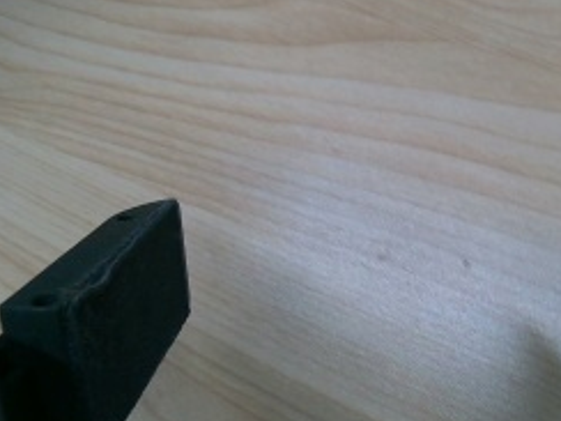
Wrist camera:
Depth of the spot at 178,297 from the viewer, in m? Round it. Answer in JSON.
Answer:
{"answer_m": 0.10}
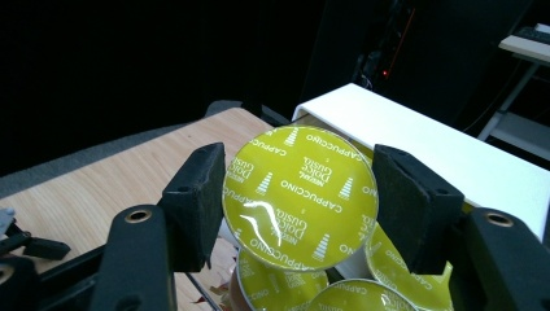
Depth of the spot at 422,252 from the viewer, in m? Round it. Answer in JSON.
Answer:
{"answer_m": 0.08}
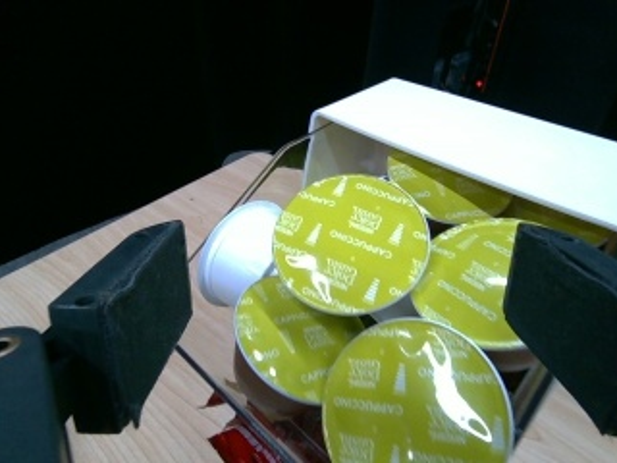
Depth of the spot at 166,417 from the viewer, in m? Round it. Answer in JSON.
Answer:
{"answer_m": 0.34}
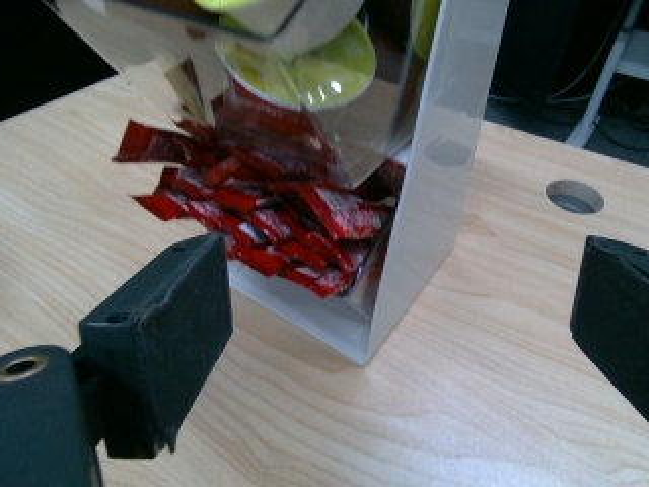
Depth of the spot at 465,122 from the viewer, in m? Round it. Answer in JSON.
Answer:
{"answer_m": 0.24}
